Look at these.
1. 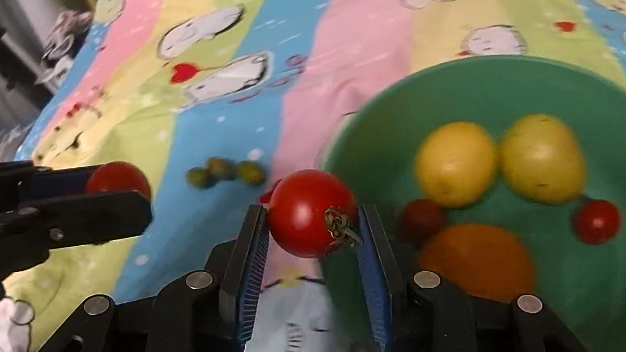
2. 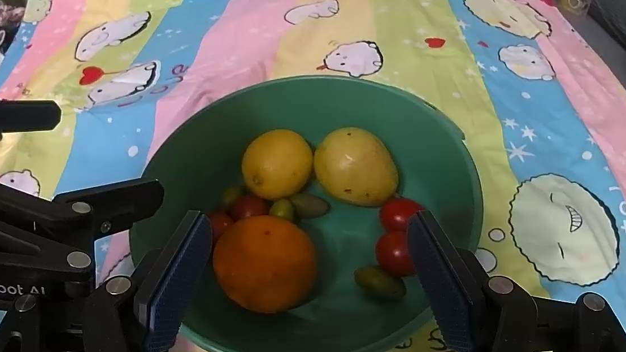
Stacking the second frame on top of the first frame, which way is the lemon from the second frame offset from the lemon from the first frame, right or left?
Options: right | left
left

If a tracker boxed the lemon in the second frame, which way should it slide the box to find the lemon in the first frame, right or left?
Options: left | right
right

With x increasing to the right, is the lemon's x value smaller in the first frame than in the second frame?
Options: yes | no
no

